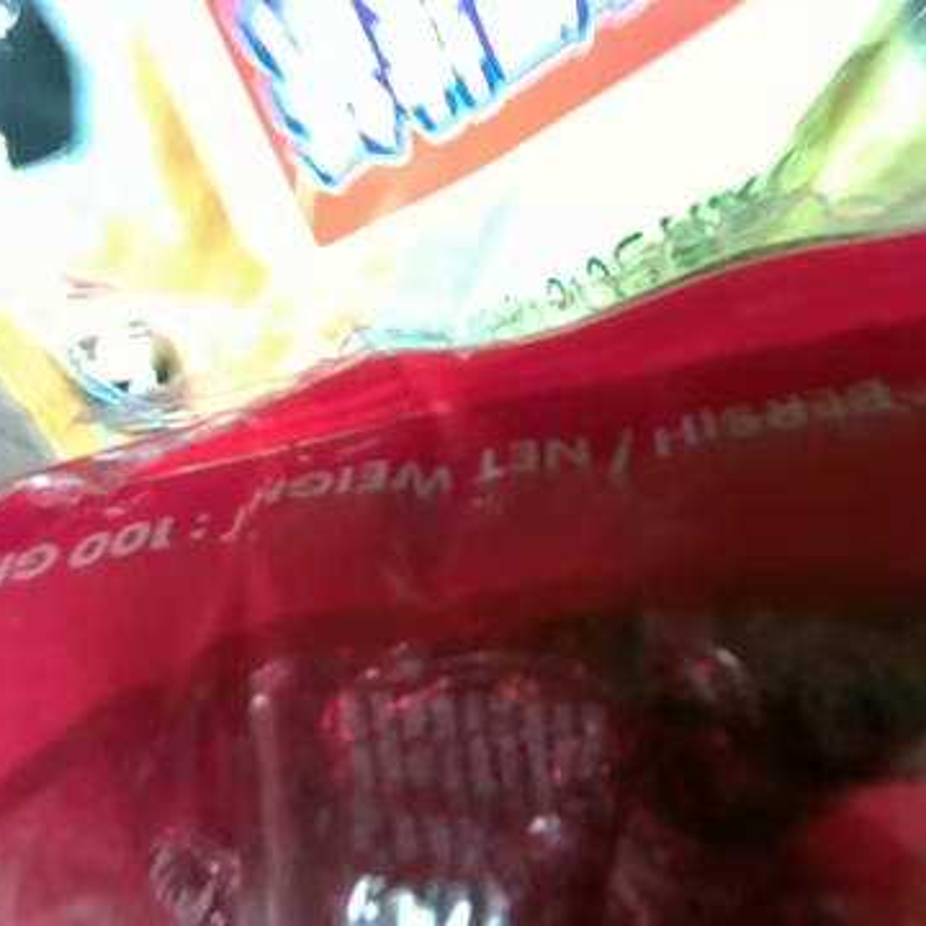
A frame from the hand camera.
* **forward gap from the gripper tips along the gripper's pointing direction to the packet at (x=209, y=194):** 0.051 m
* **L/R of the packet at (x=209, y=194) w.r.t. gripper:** left
